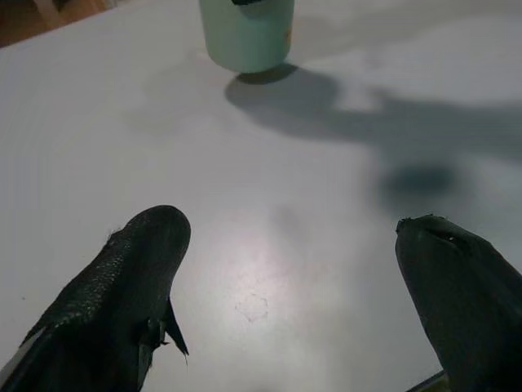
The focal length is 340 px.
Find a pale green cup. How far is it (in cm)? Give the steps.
Location: (247, 37)
Opposite edges: (205, 36), (290, 36)
Size in pixels = 290 − 205 = 85 px
Real size ≈ 7.2 cm
Distance = focal length × real size ÷ size in pixels = 340 × 7.2 ÷ 85 = 28.8 cm
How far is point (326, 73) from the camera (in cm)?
30.3
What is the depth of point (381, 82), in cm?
28.3
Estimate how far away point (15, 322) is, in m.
0.206
